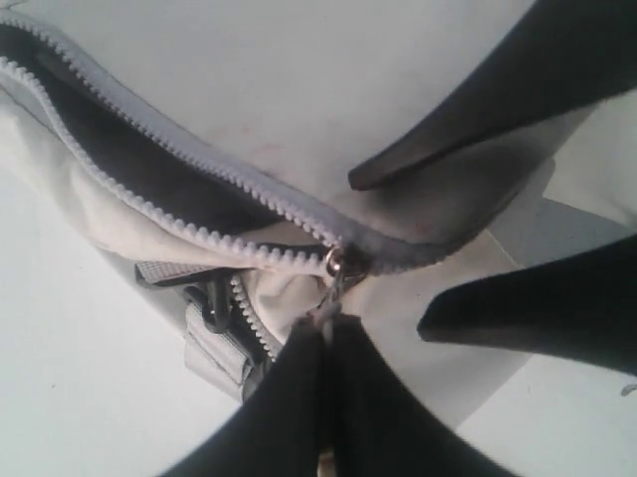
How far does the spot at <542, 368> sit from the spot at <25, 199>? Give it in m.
0.354 meters
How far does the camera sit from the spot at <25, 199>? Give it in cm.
34.8 centimeters
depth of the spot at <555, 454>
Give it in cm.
27.7 centimeters
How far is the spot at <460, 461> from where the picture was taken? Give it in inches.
2.5 inches
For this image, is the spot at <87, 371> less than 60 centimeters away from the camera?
Yes
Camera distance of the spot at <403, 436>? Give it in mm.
69 millimeters
